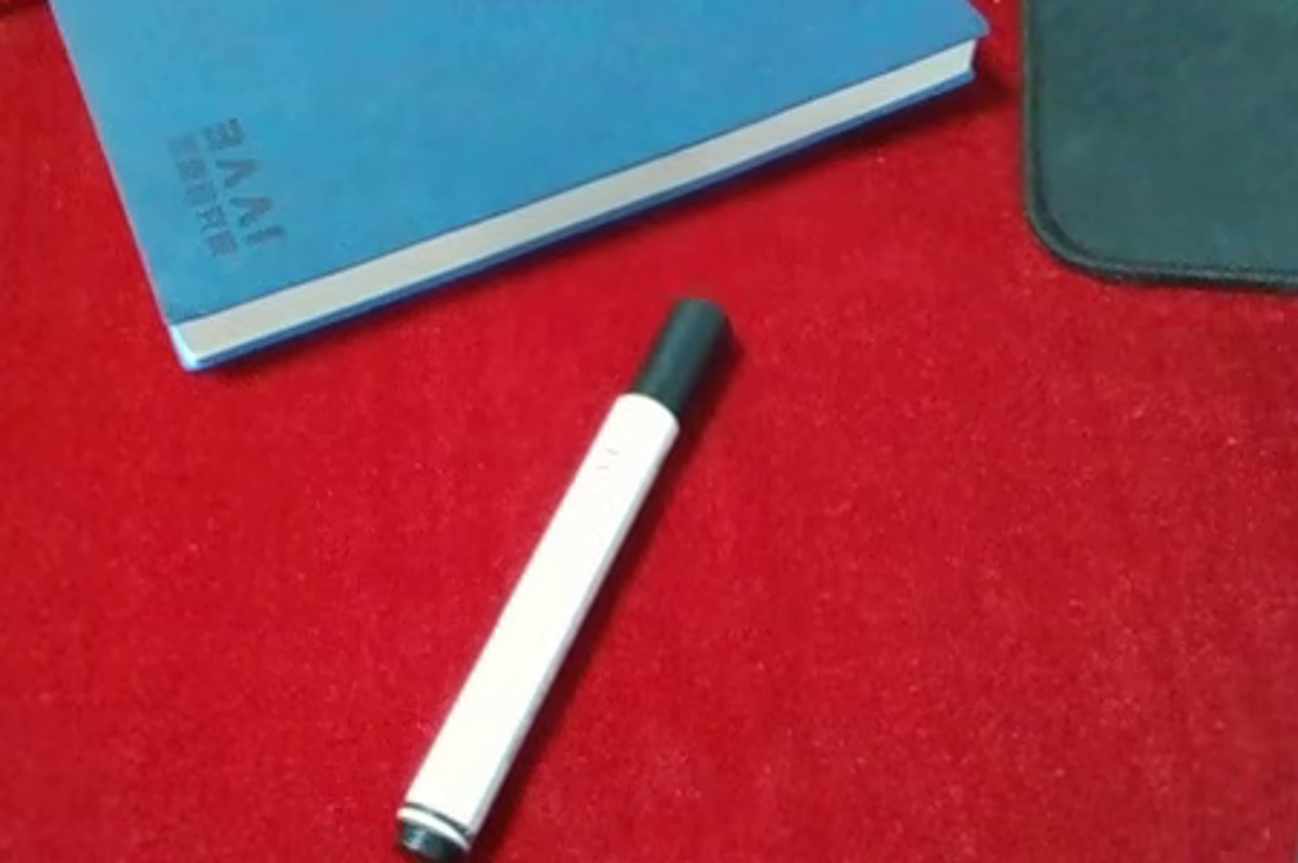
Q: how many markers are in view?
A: There is one marker.
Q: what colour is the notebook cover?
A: blue
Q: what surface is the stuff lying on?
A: red, velvety fabric
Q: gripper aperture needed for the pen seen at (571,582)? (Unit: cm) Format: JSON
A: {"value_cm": 1.7}
